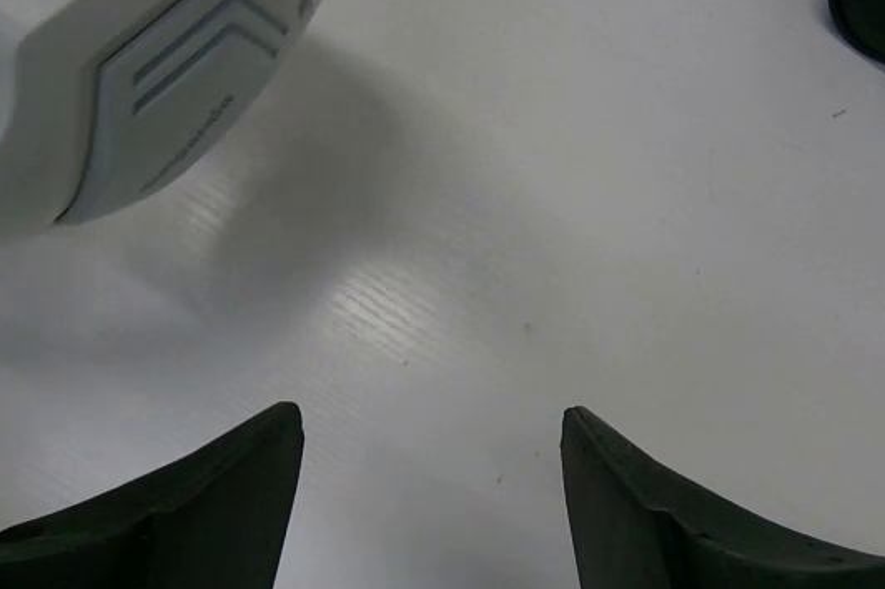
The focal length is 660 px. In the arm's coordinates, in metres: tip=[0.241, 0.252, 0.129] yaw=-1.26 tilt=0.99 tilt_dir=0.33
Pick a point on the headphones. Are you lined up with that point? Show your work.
Headphones: at (79, 70)
Where the gripper would land if lowered vertically: (448, 418)
Offset right in the picture ≈ -0.072 m
Offset up in the picture ≈ 0.073 m
Picture right, in the arm's axes = (cos(yaw), sin(yaw)) = (cos(-1.26), sin(-1.26)) = (0.306, -0.952)
Picture up, in the arm's axes = (-sin(yaw), cos(yaw)) = (0.952, 0.306)
Move = offset right × picture right + offset up × picture up = -0.072 × (0.306, -0.952) + 0.073 × (0.952, 0.306) = (0.047, 0.091) m
Goal = tip + move = (0.241, 0.252) + (0.047, 0.091) = (0.288, 0.343) m
Distance to move = √(0.047² + 0.091²) = 0.102 m
Lined up (within 0.02 m)? 0.102 ≥ 0.02, so no
